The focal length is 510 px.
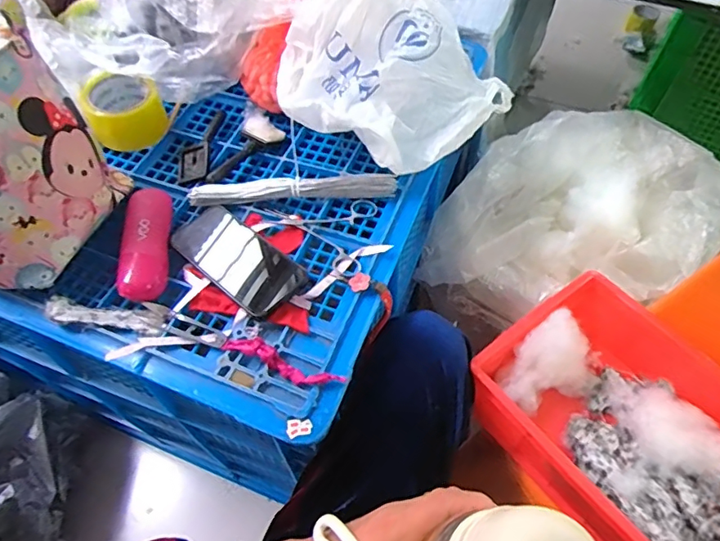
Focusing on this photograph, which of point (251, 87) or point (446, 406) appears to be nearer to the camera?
point (446, 406)

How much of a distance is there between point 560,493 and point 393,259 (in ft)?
1.11

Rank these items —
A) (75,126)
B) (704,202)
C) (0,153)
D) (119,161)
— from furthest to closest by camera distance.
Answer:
(704,202) > (119,161) > (75,126) > (0,153)

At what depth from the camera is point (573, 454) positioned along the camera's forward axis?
0.62 metres

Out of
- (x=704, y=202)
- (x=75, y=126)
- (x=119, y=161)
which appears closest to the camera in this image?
(x=75, y=126)

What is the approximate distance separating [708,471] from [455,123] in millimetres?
490

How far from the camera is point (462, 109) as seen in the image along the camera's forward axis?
64.3 cm

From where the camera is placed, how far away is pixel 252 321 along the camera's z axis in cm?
52.8

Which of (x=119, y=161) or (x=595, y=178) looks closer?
(x=119, y=161)

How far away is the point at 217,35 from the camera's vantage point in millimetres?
629

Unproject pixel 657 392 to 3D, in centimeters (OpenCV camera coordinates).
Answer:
(37.9, 15.6, 64.9)

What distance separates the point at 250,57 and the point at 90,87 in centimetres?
21.2

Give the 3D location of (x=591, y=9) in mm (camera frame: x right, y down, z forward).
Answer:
(657, -741, 1482)

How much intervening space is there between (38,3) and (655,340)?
92.6 cm

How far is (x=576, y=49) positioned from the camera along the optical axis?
1.55 m

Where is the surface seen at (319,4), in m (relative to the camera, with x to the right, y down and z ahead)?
(-0.048, -0.309, 0.601)

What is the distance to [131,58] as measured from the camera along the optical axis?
68.5 cm

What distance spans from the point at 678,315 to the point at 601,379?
0.13m

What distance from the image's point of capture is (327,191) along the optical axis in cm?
62.4

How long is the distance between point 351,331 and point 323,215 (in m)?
0.17

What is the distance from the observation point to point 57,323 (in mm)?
519

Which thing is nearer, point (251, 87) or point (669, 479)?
point (669, 479)

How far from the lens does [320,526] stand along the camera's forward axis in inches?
14.20
